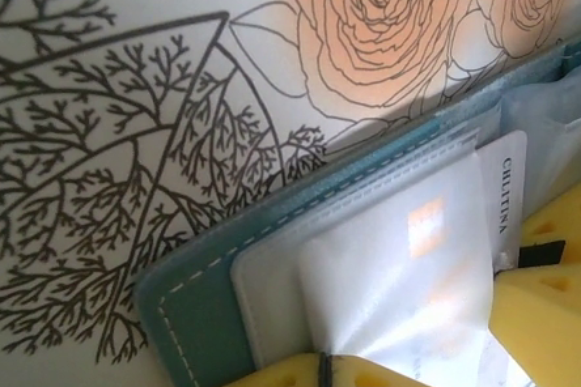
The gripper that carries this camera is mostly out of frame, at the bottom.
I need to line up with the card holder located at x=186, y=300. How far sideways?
2.0 cm left
